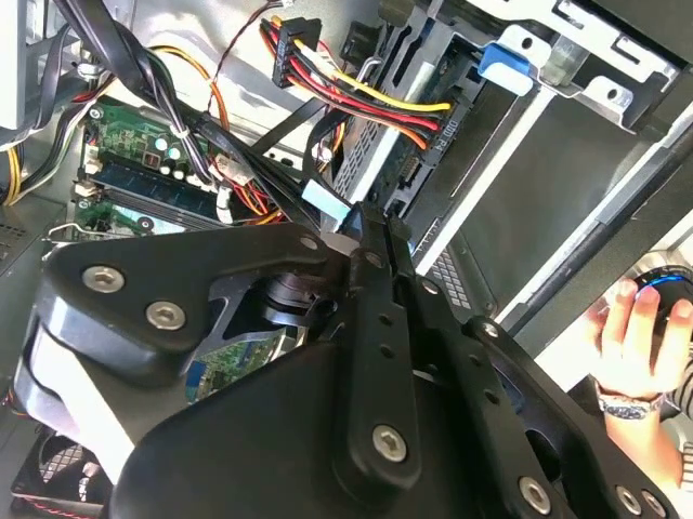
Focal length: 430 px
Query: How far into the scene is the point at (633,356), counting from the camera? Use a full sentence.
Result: The depth at the point at (633,356) is 0.369 meters.
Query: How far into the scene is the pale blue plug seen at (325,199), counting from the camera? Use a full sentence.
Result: The depth at the pale blue plug seen at (325,199) is 0.164 meters.
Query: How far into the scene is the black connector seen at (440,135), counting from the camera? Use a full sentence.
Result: The depth at the black connector seen at (440,135) is 0.142 meters.
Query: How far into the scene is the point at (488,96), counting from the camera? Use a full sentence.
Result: The depth at the point at (488,96) is 0.144 meters.
